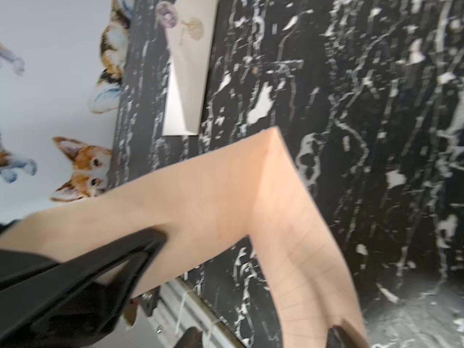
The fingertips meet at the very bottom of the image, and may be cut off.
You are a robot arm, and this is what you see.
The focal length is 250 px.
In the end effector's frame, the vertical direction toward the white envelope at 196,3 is up.
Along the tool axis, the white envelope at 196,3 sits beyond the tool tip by 0.311 metres.
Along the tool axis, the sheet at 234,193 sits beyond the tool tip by 0.059 metres.
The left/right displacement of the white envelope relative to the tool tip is 0.087 metres to the left.
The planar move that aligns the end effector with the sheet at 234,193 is 0.017 metres to the left and 0.027 metres up.
